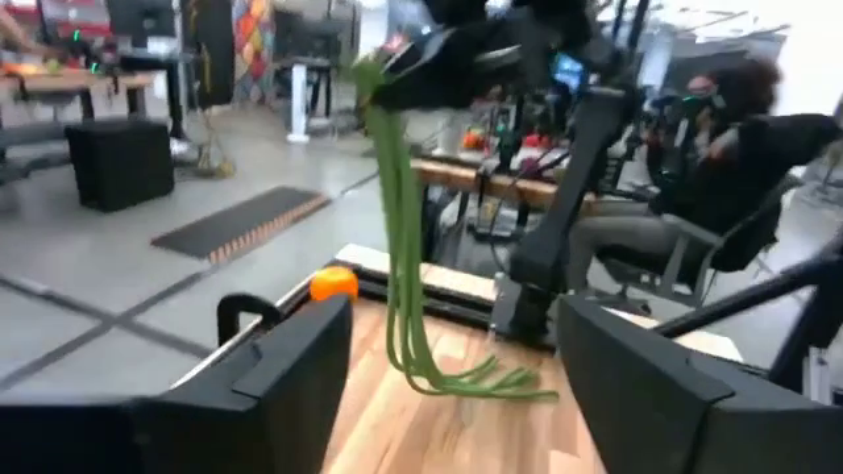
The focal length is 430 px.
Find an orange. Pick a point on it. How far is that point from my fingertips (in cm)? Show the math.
Where the fingertips would meet: pixel (463, 315), depth: about 11.0 cm
Orange: pixel (332, 282), depth: about 69.5 cm
Forward = object depth - fingertip depth = 69.5 - 11.0 = 58.5 cm
Right of the fingertips: about -15.9 cm
Down from the fingertips: about 4.9 cm
Total distance = sqrt(forward^2 + right^2 + down^2) = sqrt(58.5^2 + (-15.9)^2 + 4.9^2) = 60.8 cm
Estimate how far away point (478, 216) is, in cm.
282.8
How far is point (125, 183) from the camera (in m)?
2.969
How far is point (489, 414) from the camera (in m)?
0.544
